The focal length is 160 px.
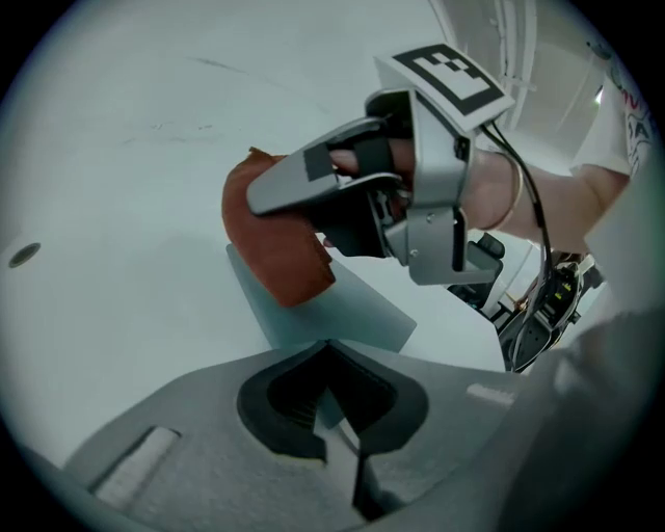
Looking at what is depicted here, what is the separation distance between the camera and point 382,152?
8.6cm

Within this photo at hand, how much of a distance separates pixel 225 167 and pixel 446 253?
0.39 meters

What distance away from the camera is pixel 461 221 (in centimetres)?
9.6

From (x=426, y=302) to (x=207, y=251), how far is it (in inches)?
14.35

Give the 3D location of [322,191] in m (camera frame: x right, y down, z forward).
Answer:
(-0.006, -0.046, 0.096)

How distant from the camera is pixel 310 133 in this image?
33.5 centimetres

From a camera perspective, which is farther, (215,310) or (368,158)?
(215,310)

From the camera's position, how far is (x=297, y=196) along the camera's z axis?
0.329 ft

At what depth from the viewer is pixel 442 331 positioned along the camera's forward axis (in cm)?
21.2

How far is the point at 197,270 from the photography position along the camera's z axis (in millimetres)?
144

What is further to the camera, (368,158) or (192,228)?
(192,228)

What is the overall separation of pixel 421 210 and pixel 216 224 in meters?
0.30

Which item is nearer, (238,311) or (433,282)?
(433,282)

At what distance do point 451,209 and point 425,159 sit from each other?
4.0 centimetres

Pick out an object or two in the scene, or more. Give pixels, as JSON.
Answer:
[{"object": "notebook", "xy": [334, 311]}, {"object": "cloth", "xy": [276, 245]}]

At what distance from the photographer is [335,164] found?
0.313 ft

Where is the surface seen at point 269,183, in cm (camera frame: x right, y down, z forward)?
(-4.6, -5.9, 10.4)

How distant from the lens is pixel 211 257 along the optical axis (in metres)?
0.17
